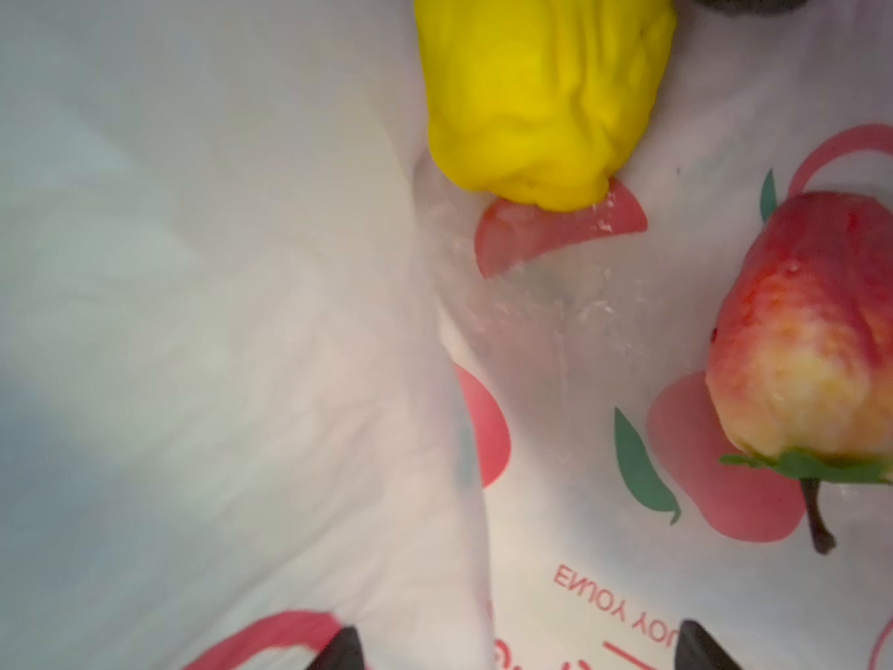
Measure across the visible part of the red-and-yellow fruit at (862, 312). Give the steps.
Real size: about 6.8 cm
Opposite edges: (819, 459), (892, 213)
Size in the image = sqrt((892 - 819)^2 + (459 - 213)^2) = 257 px
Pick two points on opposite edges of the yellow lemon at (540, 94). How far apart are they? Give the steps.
Real size: about 6.4 cm
Opposite edges: (426, 94), (656, 94)
Size in the image = 656 - 426 = 230 px
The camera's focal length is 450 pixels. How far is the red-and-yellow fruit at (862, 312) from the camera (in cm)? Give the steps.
Depth = focal length * real size / size in the image = 450 * 6.8 / 257 = 11.9 cm
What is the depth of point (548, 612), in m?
0.18
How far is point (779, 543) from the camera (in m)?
0.15
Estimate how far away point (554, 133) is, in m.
0.12
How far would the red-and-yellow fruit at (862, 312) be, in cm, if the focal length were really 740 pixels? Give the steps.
Depth = focal length * real size / size in the image = 740 * 6.8 / 257 = 19.6 cm
